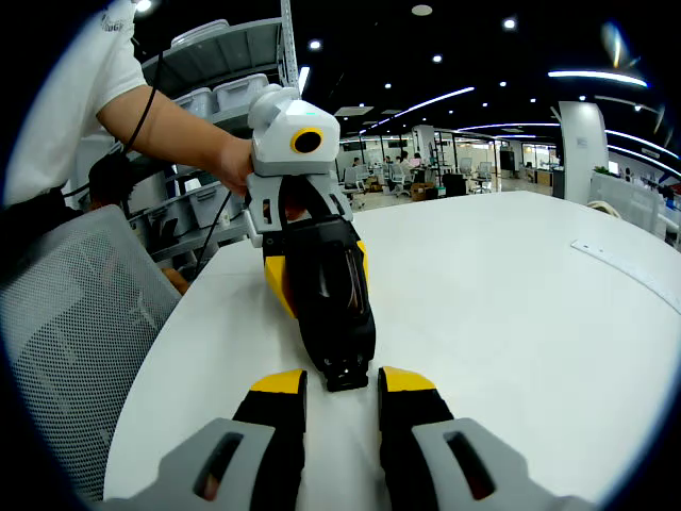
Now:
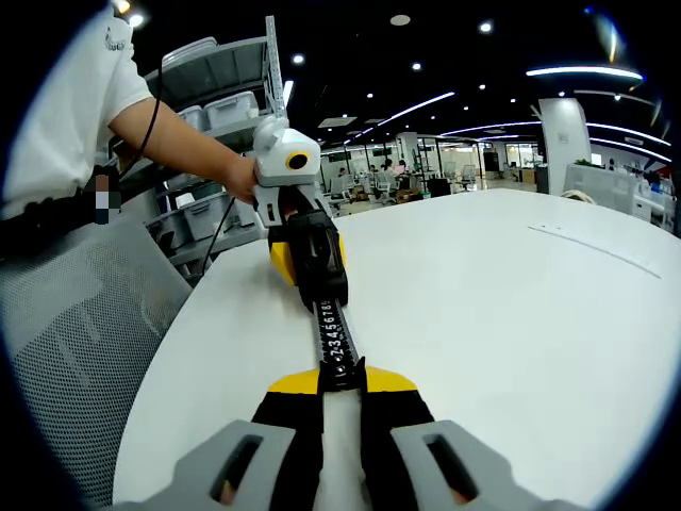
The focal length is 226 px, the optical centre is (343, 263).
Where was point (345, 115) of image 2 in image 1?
[361, 104]
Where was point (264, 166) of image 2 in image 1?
[261, 148]
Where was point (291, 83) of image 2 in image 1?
[307, 70]
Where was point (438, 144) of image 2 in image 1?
[455, 139]
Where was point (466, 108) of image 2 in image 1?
[485, 104]
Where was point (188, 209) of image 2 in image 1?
[194, 195]
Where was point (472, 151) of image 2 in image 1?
[489, 148]
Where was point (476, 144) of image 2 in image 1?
[492, 141]
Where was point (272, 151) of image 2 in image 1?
[273, 128]
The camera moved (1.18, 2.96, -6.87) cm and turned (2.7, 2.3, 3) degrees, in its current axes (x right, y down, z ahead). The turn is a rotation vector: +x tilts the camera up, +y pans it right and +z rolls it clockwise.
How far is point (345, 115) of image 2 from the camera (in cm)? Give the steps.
In image 1: (361, 104)
Lens distortion: too large to triangulate
Depth ~ 461.5 cm
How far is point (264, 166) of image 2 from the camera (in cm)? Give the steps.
In image 1: (261, 148)
Lens distortion: too large to triangulate
Depth ~ 23.4 cm
